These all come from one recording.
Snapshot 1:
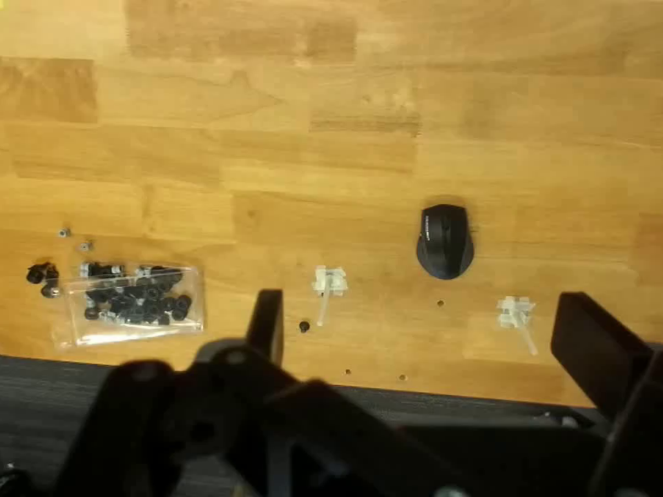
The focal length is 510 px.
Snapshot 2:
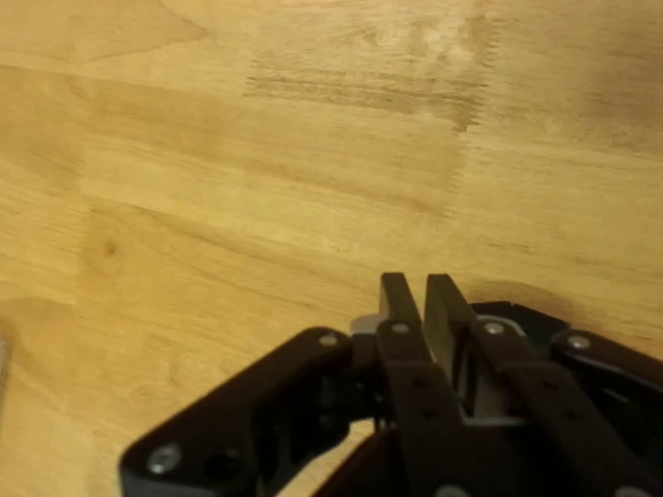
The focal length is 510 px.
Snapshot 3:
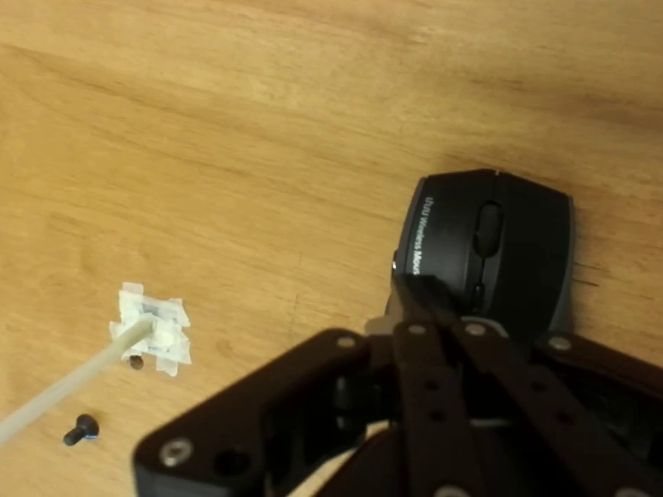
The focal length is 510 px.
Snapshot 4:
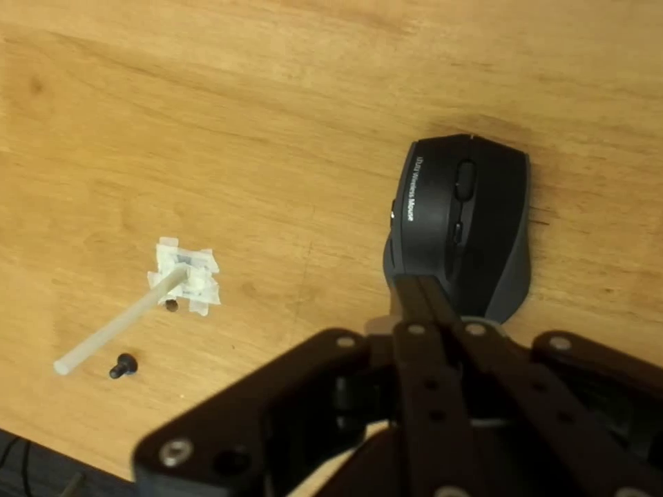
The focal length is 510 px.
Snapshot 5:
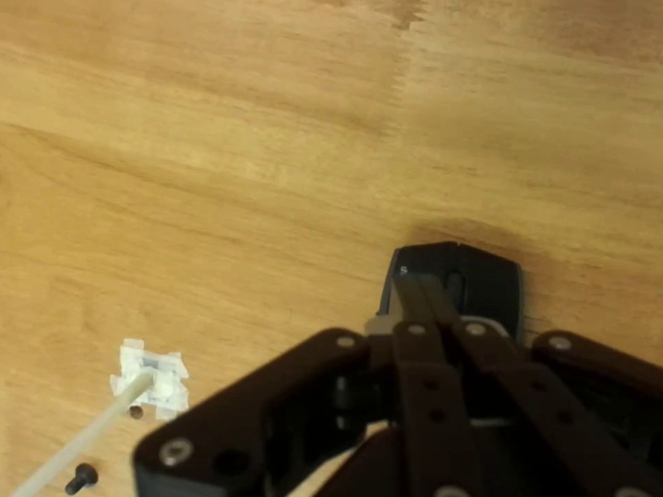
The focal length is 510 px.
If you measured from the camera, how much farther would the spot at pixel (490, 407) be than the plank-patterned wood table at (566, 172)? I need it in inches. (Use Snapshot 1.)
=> Approximately 41.2 in.
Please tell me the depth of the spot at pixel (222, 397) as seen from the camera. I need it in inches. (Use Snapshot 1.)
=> The camera is 4.3 in from the spot at pixel (222, 397).
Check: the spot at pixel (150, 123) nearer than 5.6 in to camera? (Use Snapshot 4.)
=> No
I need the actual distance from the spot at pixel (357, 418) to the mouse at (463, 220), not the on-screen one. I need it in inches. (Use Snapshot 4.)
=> The distance is about 5.1 in.
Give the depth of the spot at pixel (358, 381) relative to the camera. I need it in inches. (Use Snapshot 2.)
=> About 4.8 in from the camera.
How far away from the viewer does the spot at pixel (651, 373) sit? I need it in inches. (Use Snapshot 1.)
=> Roughly 4.3 in.
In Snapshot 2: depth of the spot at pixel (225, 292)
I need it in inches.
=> About 12.2 in from the camera.
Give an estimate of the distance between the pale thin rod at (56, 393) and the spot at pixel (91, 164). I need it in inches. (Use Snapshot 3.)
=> Straight line: 4.4 in.
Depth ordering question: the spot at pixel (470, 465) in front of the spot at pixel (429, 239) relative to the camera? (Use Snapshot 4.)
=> Yes
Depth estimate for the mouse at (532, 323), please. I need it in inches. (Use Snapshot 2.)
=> Close to 9.4 in.
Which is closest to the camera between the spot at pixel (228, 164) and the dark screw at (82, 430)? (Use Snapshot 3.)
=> The spot at pixel (228, 164) sits closer.
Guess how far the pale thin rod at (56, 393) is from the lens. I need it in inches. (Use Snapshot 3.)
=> Looks like 8.2 in.
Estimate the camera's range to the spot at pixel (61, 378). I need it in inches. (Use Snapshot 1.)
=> 72.8 in.
